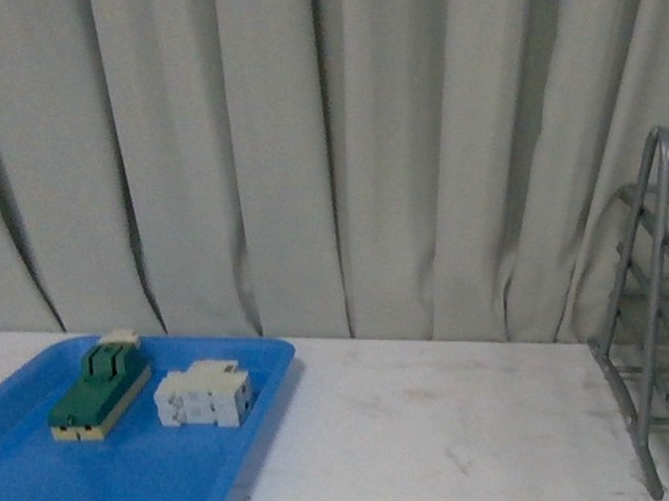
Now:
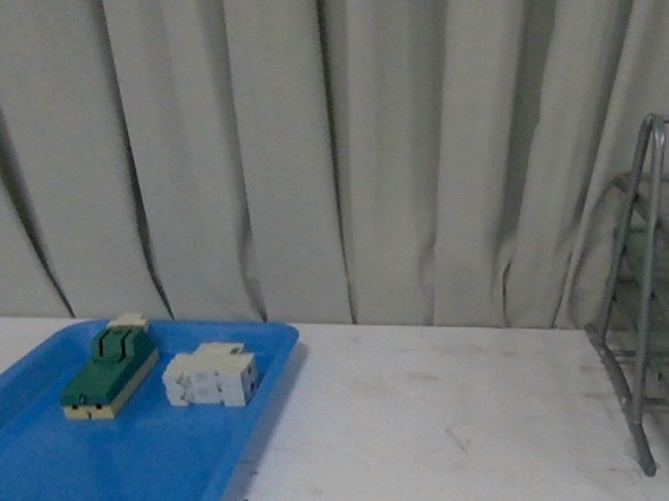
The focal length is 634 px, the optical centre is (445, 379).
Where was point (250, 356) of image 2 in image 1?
[244, 374]
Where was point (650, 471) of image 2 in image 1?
[658, 495]
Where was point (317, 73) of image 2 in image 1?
[313, 83]
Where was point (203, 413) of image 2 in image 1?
[195, 433]
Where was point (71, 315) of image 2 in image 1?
[63, 329]
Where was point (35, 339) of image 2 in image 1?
[24, 354]
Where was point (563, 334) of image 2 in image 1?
[566, 349]
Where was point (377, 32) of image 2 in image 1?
[375, 41]
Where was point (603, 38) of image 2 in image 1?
[607, 48]
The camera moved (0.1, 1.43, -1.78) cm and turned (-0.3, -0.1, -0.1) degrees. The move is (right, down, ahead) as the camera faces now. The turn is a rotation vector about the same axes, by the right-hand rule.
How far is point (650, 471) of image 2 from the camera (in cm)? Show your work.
Same point in image 1: (658, 495)
Lens distortion: small
With the camera's turn undone = (658, 495) rotated by (0.3, 0.1, 0.1) degrees = (659, 492)
Shift in y = 492 - 471 = 21 px
Pixels from centre = 492 - 379 = 113 px
Depth = (focal length * move down - pixels from centre * move ahead) / shift = (634 * 1.43 - 113 * (-1.78)) / 21 = (906.62 - (-201.14)) / 21 = 1107.76 / 21 = 52.8 cm
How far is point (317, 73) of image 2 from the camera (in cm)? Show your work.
Same point in image 1: (313, 83)
Lens distortion: small
With the camera's turn undone = (313, 83) rotated by (0.3, 0.1, 0.1) degrees = (314, 79)
Shift in y = 79 - 73 = 6 px, too small to triangulate
Depth ~ 60.0 cm
